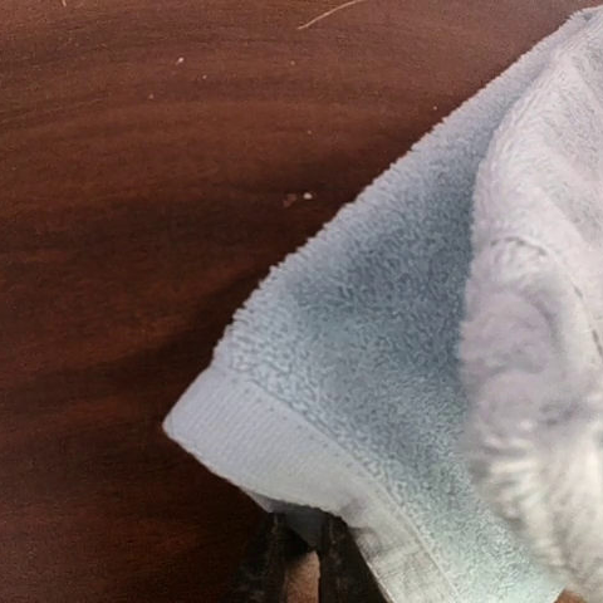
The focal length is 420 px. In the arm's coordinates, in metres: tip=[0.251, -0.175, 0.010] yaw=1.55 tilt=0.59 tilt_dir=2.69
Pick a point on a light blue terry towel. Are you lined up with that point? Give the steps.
Light blue terry towel: pixel (328, 405)
Going straight down, the gripper lands at: (302, 533)
Offset right in the picture ≈ 0.003 m
Offset up in the picture ≈ 0.033 m
Picture right, in the arm's axes = (cos(yaw), sin(yaw)) = (cos(1.55), sin(1.55)) = (0.021, 1.000)
Picture up, in the arm's axes = (-sin(yaw), cos(yaw)) = (-1.000, 0.021)
Move = offset right · picture right + offset up · picture up = 0.003 · (0.021, 1.000) + 0.033 · (-1.000, 0.021) = (-0.033, 0.004) m
Goal = tip + move = (0.251, -0.175) + (-0.033, 0.004) = (0.218, -0.171) m
Distance to move = √((-0.033)² + 0.004²) = 0.033 m
Lined up (within 0.02 m)? 0.033 ≥ 0.02, so no
